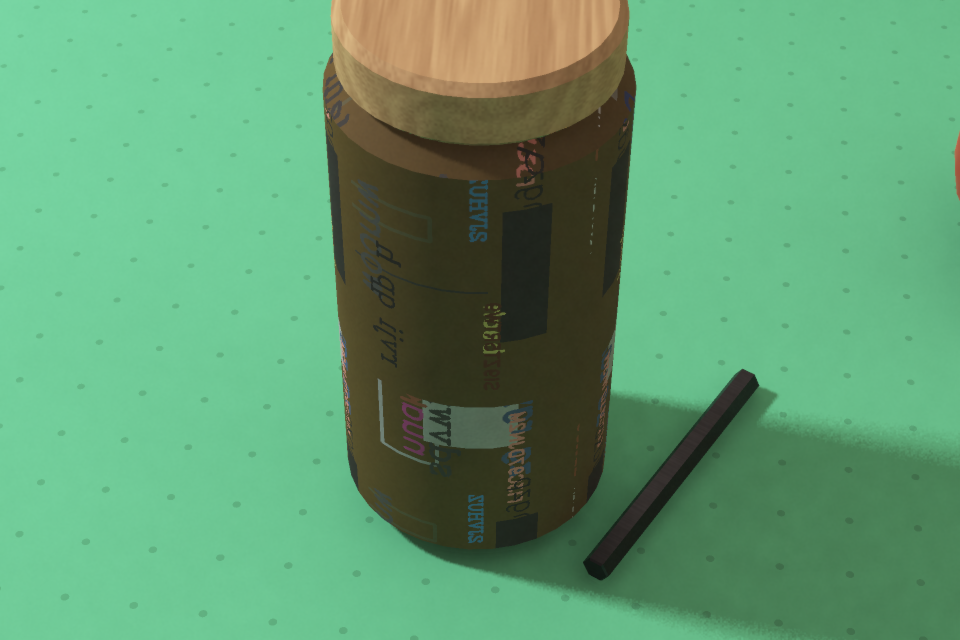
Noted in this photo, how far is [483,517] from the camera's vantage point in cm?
41.5

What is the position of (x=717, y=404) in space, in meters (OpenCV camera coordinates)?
(0.062, 0.022, 0.458)

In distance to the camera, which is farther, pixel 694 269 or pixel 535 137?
pixel 694 269

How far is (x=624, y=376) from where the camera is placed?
47.4cm

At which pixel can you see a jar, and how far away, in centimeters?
[478, 255], 35.7 centimeters

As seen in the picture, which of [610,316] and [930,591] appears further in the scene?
[930,591]

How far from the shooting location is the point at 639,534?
0.43 meters

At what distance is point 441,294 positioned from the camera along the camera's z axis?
366 millimetres

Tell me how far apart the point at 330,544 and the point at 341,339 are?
0.183 feet

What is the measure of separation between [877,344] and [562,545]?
113 mm

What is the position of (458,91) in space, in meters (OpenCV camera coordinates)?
(-0.004, -0.043, 0.333)

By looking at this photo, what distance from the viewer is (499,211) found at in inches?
13.75

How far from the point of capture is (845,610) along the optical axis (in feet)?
1.38

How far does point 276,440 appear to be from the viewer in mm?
456

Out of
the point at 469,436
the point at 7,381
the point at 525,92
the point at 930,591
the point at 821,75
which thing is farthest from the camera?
the point at 821,75

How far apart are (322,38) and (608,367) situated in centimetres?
21.8

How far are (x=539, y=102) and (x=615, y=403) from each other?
147 mm

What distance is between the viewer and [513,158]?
0.34 metres
